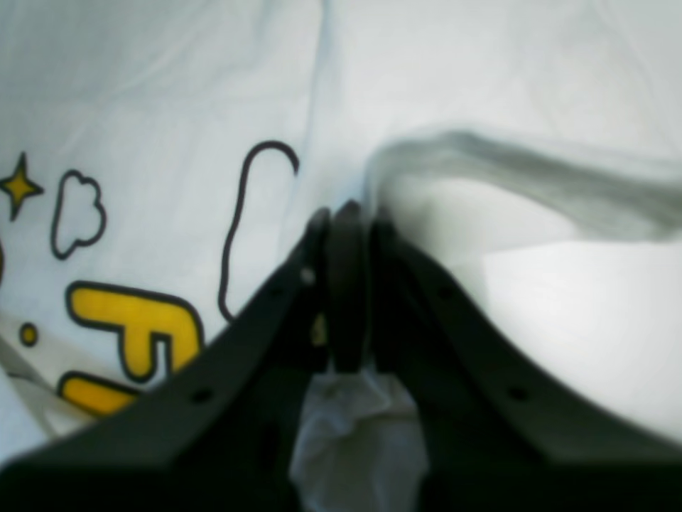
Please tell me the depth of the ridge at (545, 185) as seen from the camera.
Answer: about 112 mm
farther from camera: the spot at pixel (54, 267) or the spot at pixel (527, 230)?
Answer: the spot at pixel (54, 267)
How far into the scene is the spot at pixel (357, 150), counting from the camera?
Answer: about 130 mm
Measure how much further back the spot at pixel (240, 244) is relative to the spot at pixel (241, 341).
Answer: about 86 mm
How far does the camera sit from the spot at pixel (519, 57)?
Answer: about 126 mm
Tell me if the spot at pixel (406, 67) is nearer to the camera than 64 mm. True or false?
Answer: false
